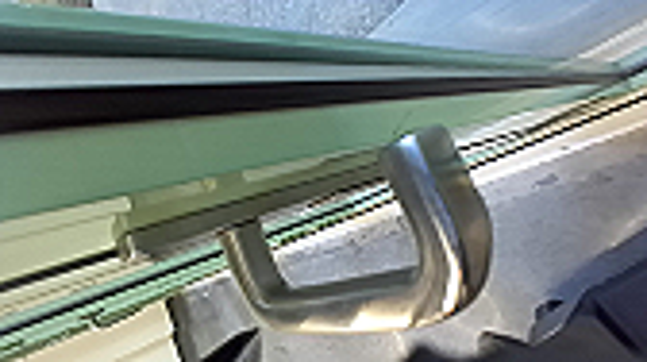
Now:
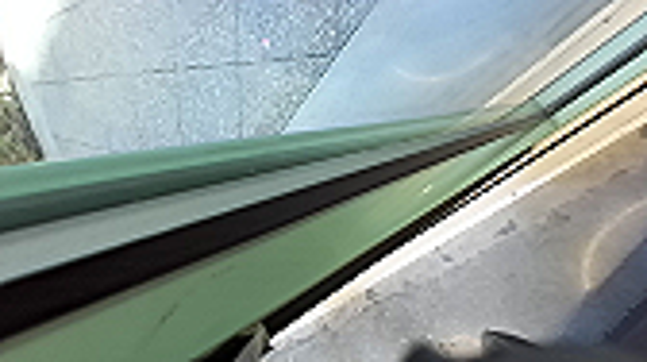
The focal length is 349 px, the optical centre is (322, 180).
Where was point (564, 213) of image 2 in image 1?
[607, 175]
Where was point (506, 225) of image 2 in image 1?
[546, 177]
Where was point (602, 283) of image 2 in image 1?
[622, 242]
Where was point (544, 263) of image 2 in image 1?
[573, 217]
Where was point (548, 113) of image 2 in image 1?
[627, 74]
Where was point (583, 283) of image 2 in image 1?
[604, 239]
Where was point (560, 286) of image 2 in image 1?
[581, 239]
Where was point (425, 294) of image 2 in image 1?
hidden
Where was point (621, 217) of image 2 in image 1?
out of view
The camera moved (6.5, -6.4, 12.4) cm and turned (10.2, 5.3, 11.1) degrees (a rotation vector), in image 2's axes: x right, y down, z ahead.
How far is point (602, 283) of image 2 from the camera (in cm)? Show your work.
In image 1: (622, 242)
Lens distortion: small
Corrected for the turn = (622, 242) rotated by (-10.2, -5.3, -11.1) degrees = (590, 246)
Parallax in y = 246 − 283 = -37 px
Pixels from centre = 246 − 180 = 66 px
Depth = (focal length × move down − pixels from centre × move ahead) / parallax = (349 × (-6.4) − 66 × 12.4) / (-37) = (-2233.6 − 818.4) / (-37) = -3052 / (-37) = 82.5 cm
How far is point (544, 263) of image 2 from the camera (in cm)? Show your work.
In image 1: (573, 217)
Lens distortion: small
Corrected for the turn = (573, 217) rotated by (-10.2, -5.3, -11.1) degrees = (540, 232)
Parallax in y = 232 − 263 = -31 px
Pixels from centre = 232 − 180 = 52 px
Depth = (focal length × move down − pixels from centre × move ahead) / parallax = (349 × (-6.4) − 52 × 12.4) / (-31) = (-2233.6 − 644.8) / (-31) = -2878.4 / (-31) = 92.9 cm
